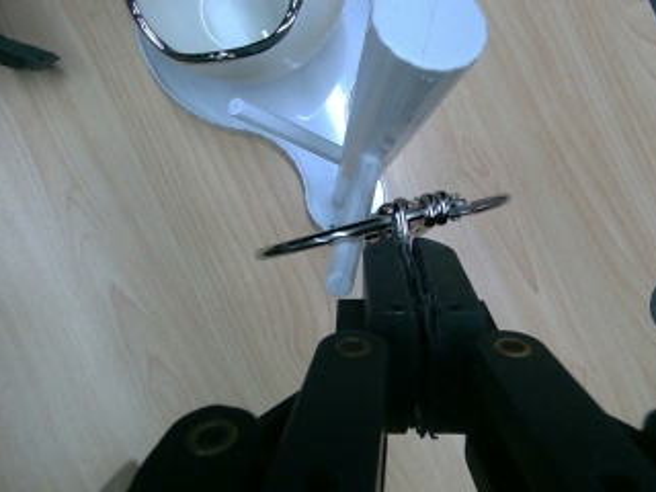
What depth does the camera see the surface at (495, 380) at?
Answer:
roughly 6 cm
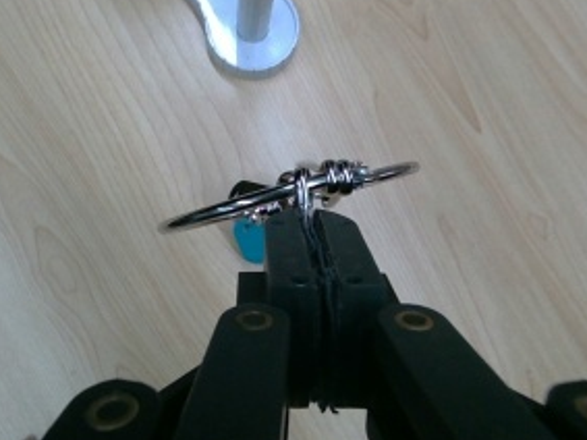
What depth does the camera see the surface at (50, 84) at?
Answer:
roughly 27 cm
